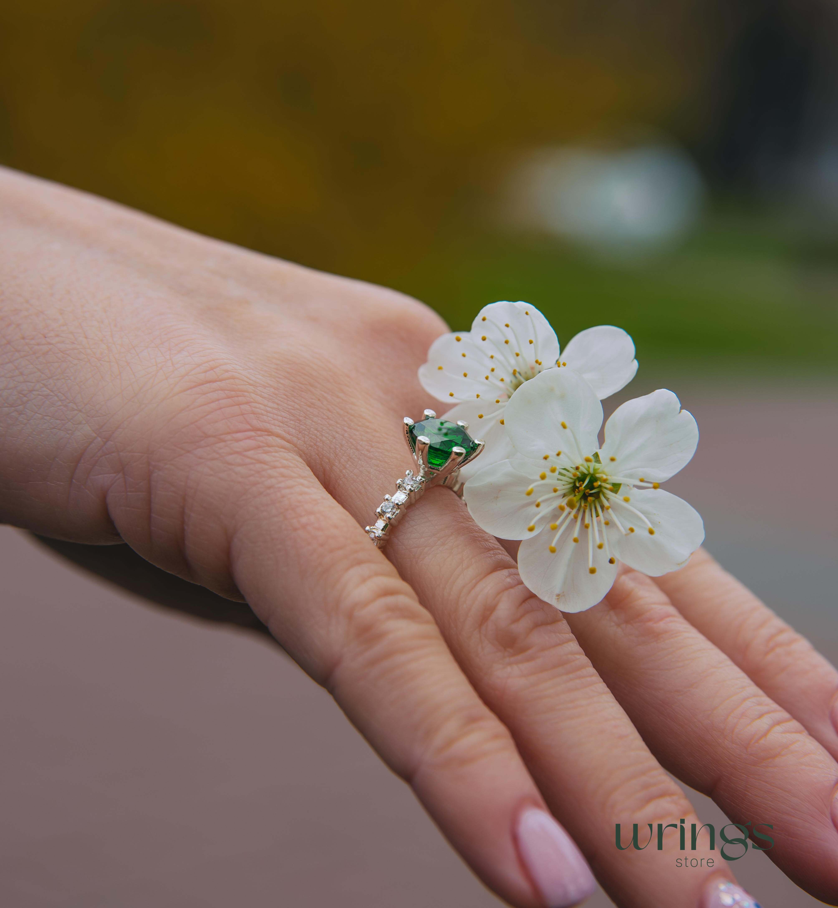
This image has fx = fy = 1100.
Q: The white cherry blossom at (588,488): how wide, in cm?
A: 3.0 cm
Q: Could you tell me how far apart the white cherry blossom at (588,488) and the green gemstone at (441,439) really are?
A: 4.4 cm
B: 19.4 cm
C: 9.3 cm
D: 2.1 cm
A: D
